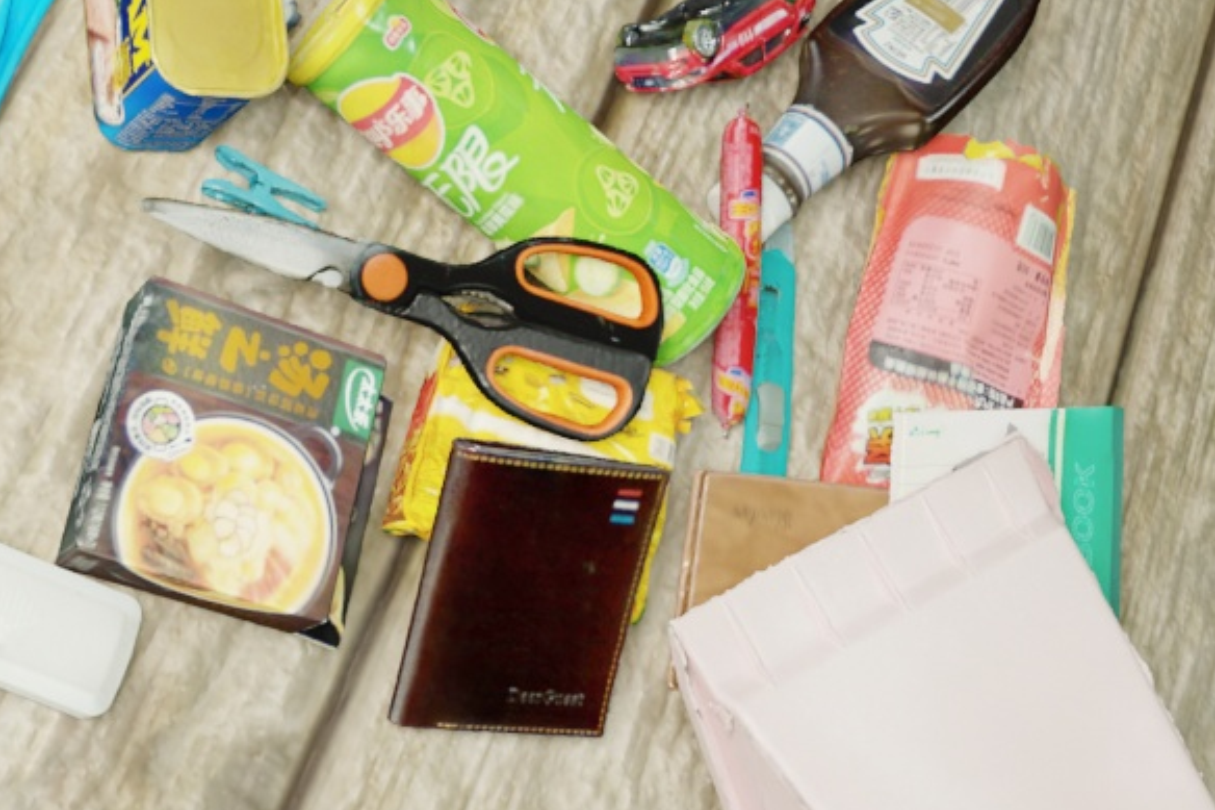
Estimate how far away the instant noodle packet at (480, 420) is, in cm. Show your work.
Edges: (398, 456), (662, 534)
True size ≈ 11.8 cm
Size in pixels = √((662 - 398)² + (534 - 456)²) = 275 px
Focal length ≈ 1910 px
Depth = focal length · true size / size in pixels = 1910 · 11.8 / 275 = 82.0 cm
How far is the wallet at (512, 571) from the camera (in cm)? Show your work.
Edges: (561, 453), (496, 732)
True size ≈ 11.7 cm
Size in pixels = √((561 - 496)² + (732 - 453)²) = 286 px
Depth = focal length · true size / size in pixels = 1910 · 11.7 / 286 = 78.1 cm
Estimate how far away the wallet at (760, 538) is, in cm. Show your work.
Edges: (676, 605), (886, 492)
True size ≈ 10.8 cm
Size in pixels = √((886 - 676)² + (605 - 492)²) = 238 px
Depth = focal length · true size / size in pixels = 1910 · 10.8 / 238 = 86.7 cm
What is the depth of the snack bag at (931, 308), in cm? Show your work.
Edges: (951, 135), (884, 484)
True size ≈ 17.4 cm
Size in pixels = √((951 - 884)² + (484 - 135)²) = 355 px
Depth = focal length · true size / size in pixels = 1910 · 17.4 / 355 = 93.6 cm
